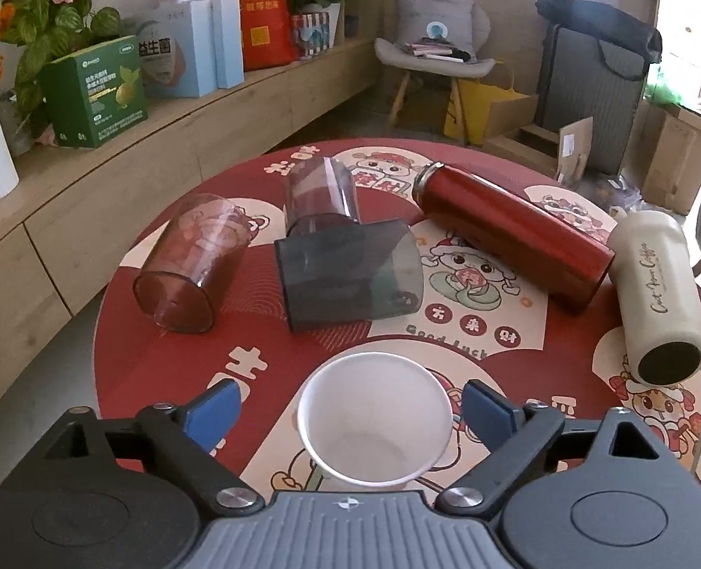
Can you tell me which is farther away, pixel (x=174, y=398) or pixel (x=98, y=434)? pixel (x=174, y=398)
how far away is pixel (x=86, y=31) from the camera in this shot 563mm
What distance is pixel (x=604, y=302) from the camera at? 303mm
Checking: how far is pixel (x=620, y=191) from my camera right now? 1312mm
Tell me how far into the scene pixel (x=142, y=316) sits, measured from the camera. 282mm
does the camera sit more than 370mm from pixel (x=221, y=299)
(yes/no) no
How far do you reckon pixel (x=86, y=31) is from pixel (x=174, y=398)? 869mm
